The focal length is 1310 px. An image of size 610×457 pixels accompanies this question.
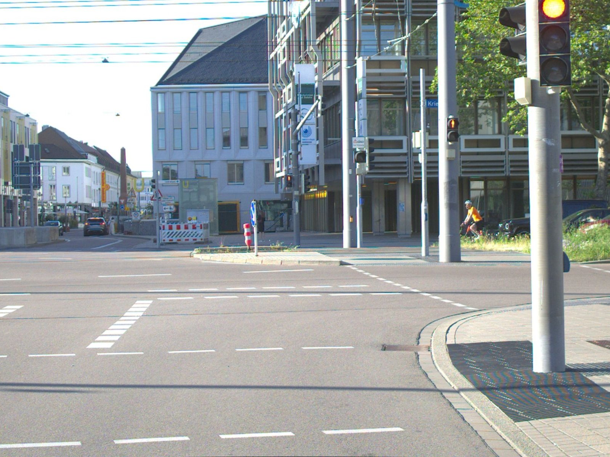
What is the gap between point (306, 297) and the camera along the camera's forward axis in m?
20.5

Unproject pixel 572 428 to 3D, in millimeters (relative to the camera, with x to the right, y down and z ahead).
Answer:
(1785, 1327, 8747)

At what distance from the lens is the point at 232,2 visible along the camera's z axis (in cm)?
3432

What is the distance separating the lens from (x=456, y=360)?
12522mm

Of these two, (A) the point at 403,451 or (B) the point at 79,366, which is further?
(B) the point at 79,366

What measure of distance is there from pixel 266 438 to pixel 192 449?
570 millimetres

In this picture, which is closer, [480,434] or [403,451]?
[403,451]

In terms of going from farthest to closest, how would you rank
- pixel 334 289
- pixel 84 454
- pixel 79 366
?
pixel 334 289
pixel 79 366
pixel 84 454

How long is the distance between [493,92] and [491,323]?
42677mm

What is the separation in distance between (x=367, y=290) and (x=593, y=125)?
5386cm

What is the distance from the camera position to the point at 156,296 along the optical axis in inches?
834

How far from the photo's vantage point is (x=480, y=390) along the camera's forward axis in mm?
10633

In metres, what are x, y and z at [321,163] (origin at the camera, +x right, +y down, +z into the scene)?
(0.83, -3.34, 66.94)

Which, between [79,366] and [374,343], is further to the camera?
[374,343]

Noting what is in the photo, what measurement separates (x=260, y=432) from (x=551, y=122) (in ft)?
202

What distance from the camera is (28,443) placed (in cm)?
830

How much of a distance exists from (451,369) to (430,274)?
45.6 ft

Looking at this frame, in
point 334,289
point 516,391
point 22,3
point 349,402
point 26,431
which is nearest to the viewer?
point 26,431

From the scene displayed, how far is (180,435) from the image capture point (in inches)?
337

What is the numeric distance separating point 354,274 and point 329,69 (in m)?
41.8

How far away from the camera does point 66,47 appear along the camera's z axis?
33.5m

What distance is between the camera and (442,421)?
9193 millimetres

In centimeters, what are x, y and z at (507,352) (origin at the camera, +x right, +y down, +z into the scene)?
(204, 125, 1321)
